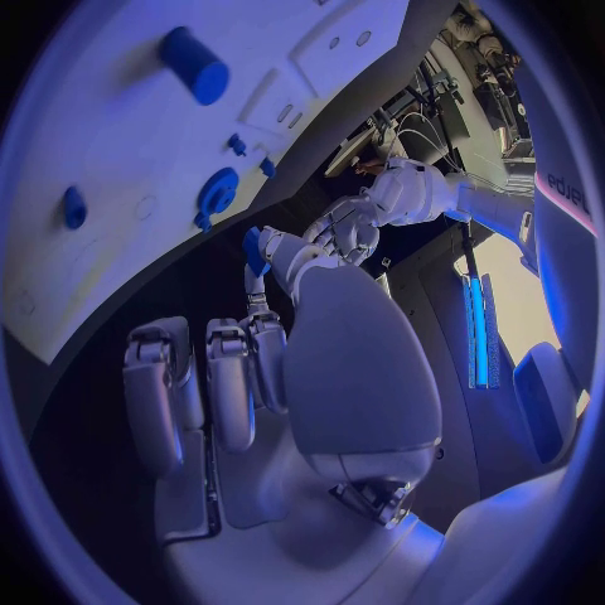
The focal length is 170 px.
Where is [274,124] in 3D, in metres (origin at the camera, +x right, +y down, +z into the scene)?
(-0.027, -0.165, 0.155)

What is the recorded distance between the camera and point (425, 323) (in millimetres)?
1712

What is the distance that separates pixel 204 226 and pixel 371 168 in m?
2.16

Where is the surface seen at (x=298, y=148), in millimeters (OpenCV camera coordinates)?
(1, -260, 305)

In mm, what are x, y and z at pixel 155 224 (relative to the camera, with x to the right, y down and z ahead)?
(-147, -64, 134)

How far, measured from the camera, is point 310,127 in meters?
0.26

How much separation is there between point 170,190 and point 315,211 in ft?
6.37

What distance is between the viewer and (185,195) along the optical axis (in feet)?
0.48

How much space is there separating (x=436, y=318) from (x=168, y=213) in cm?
231.0

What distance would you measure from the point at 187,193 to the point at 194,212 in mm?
43

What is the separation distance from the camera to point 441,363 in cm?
128.1

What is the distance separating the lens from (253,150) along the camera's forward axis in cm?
18.8

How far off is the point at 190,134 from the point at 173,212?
83mm

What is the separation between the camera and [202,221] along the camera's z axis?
0.655 feet

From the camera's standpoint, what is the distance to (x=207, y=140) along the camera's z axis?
11.2 centimetres

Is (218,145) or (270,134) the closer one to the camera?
(218,145)

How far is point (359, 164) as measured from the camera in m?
1.77

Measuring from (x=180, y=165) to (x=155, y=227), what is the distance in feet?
0.21

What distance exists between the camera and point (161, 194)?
11.4 cm
